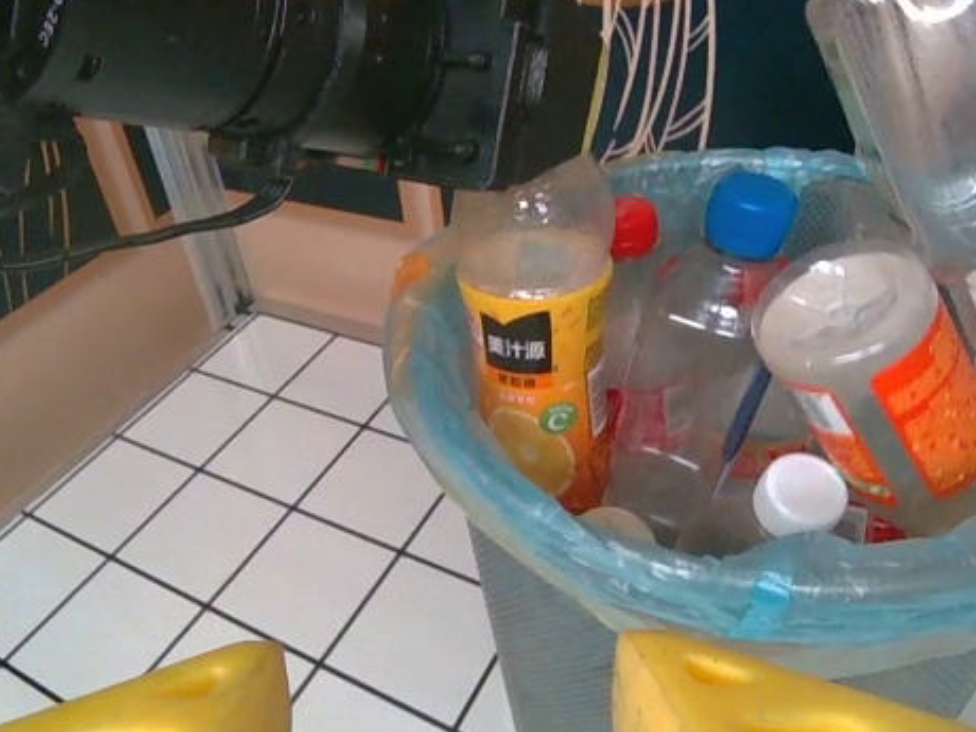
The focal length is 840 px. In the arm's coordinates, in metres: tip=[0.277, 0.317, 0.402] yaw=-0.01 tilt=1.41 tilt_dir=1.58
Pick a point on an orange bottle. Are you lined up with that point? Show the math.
Orange bottle: at (535, 363)
Going straight down, the gripper lands: below the picture
Gap right in the picture ≈ 0.025 m
Gap up in the picture ≈ 0.209 m
Picture right, in the arm's axes = (cos(yaw), sin(yaw)) = (cos(-0.01), sin(-0.01)) = (1.000, -0.010)
Picture up, in the arm's axes = (-sin(yaw), cos(yaw)) = (0.010, 1.000)
Move = gap right * picture right + gap up * picture up = 0.025 * (1.000, -0.010) + 0.209 * (0.010, 1.000) = (0.027, 0.209) m
Goal = tip + move = (0.277, 0.317) + (0.027, 0.209) = (0.304, 0.526) m
Distance to move = sqrt(0.027^2 + 0.209^2) = 0.211 m
Lined up (within 0.02 m)? 0.211 >= 0.02, so no
